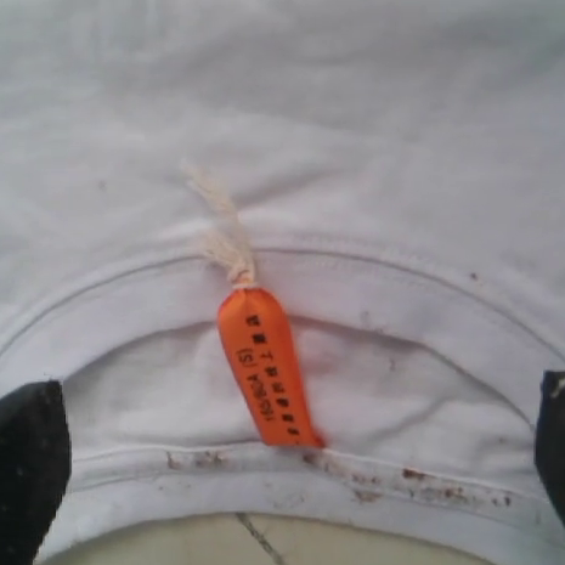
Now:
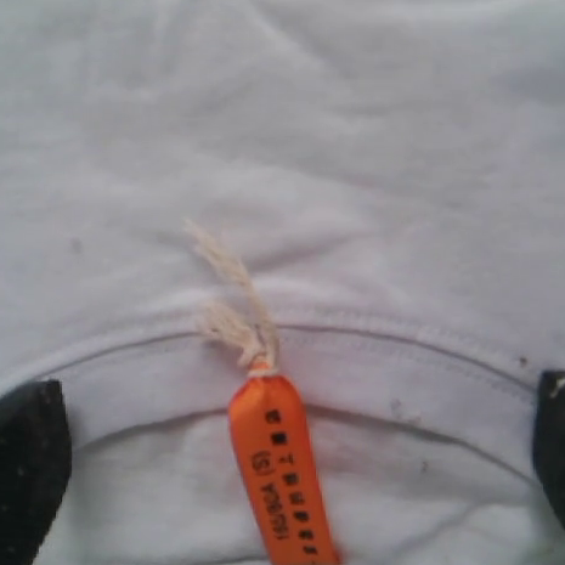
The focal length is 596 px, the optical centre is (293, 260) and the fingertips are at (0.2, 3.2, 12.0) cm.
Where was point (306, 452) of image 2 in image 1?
[287, 352]
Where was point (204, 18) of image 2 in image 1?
out of view
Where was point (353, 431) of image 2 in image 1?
[331, 338]
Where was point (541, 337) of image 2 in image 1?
[492, 256]
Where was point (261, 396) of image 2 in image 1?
[243, 304]
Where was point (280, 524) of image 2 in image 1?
[266, 408]
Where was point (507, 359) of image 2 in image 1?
[459, 275]
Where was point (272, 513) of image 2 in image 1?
[259, 398]
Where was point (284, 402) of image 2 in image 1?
[264, 310]
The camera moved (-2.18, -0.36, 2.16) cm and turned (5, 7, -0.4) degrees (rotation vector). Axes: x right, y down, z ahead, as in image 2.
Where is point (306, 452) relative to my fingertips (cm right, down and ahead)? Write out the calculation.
Same point in image 1: (287, 352)
Lens distortion: small
Corrected for the turn = (287, 352) rotated by (-5, -7, 0.4) degrees = (212, 407)
Disparity in x = 212 − 306 = -94 px
Pixels from centre = 212 − 293 = -81 px
Depth = (focal length × move right − pixels from centre × move ahead) / disparity = (596 × (-2.18) − (-81) × 2.16) / (-94) = (-1299.28 − (-174.96)) / (-94) = -1124.32 / (-94) = 12.0 cm
Right of the camera = (x − centre x) × depth / focal length = (306 − 293) × 12.0 / 596 = 0.3 cm
Down from the camera = (y − centre y) × depth / focal length = (452 − 260) × 12.0 / 596 = 3.9 cm
Offset = (right, down, depth) − fingertips = (0.3, 3.9, 12.0) − (0.2, 3.2, 12.0) = (0.1, 0.7, 0.0) cm
Would the fingertips close on that exact spot? yes
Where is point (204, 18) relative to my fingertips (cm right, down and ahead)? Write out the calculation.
Same point in image 1: out of view, so can't triangulate
Estimated depth ≈ 11.2 cm
Right of the camera = (x − centre x) × depth / focal length = (204 − 293) × 11.2 / 596 = -1.7 cm
Down from the camera = (y − centre y) × depth / focal length = (18 − 260) × 11.2 / 596 = -4.5 cm
Offset = (right, down, depth) − fingertips = (-1.7, -4.5, 11.2) − (0.2, 3.2, 12.0) = (-1.9, -7.7, -0.8) cm
Would the fingertips close on that exact spot? no
